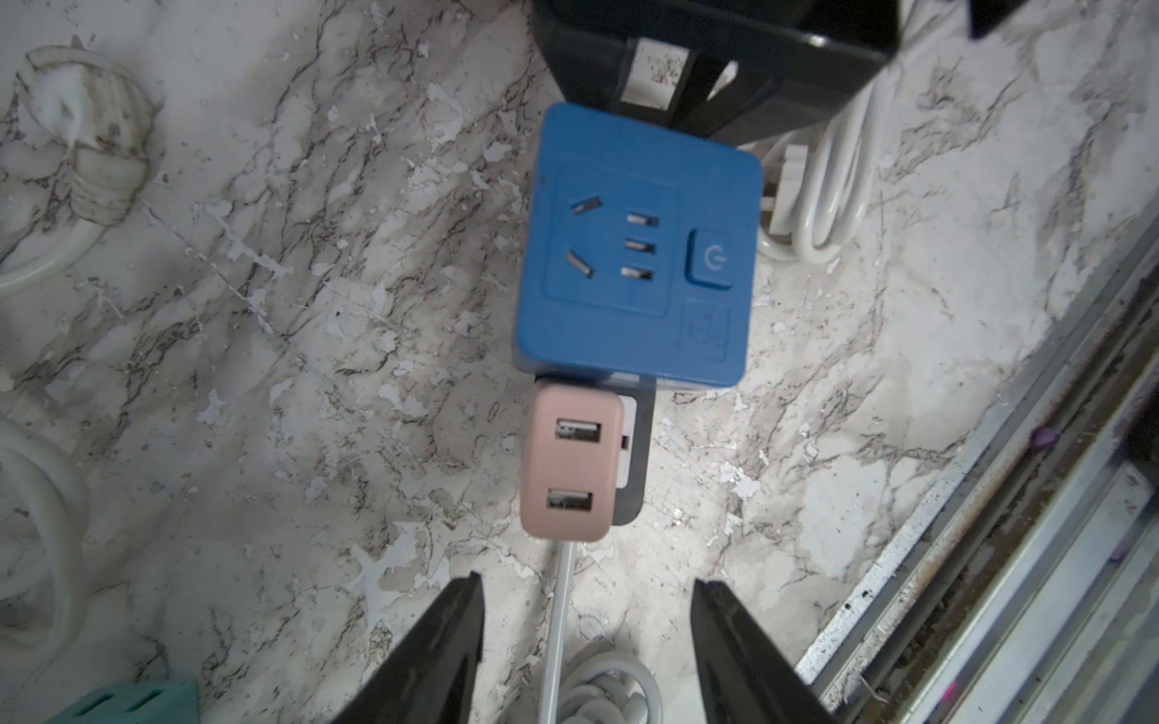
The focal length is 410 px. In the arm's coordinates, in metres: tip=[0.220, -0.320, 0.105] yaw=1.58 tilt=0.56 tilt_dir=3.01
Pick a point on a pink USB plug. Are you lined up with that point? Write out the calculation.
Pink USB plug: at (571, 464)
Spot straight below the gripper: (567, 502)
Gap right in the picture ≈ -0.003 m
Gap up in the picture ≈ 0.028 m
Picture right, in the arm's axes = (cos(yaw), sin(yaw)) = (cos(1.58), sin(1.58)) = (-0.009, 1.000)
Picture up, in the arm's axes = (-sin(yaw), cos(yaw)) = (-1.000, -0.009)
Move = gap right × picture right + gap up × picture up = -0.003 × (-0.009, 1.000) + 0.028 × (-1.000, -0.009) = (-0.028, -0.003) m
Goal = tip + move = (0.220, -0.320) + (-0.028, -0.003) = (0.192, -0.323) m
Distance to move = √((-0.028)² + (-0.003)²) = 0.028 m
Lined up (within 0.02 m)? 0.028 ≥ 0.02, so no
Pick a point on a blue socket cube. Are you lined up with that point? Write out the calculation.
Blue socket cube: at (632, 251)
Spot straight below the gripper: (567, 502)
Gap right in the picture ≈ 0.011 m
Gap up in the picture ≈ 0.076 m
Picture right, in the arm's axes = (cos(yaw), sin(yaw)) = (cos(1.58), sin(1.58)) = (-0.009, 1.000)
Picture up, in the arm's axes = (-sin(yaw), cos(yaw)) = (-1.000, -0.009)
Move = gap right × picture right + gap up × picture up = 0.011 × (-0.009, 1.000) + 0.076 × (-1.000, -0.009) = (-0.076, 0.010) m
Goal = tip + move = (0.220, -0.320) + (-0.076, 0.010) = (0.144, -0.310) m
Distance to move = √((-0.076)² + 0.010²) = 0.077 m
Lined up (within 0.02 m)? 0.077 ≥ 0.02, so no
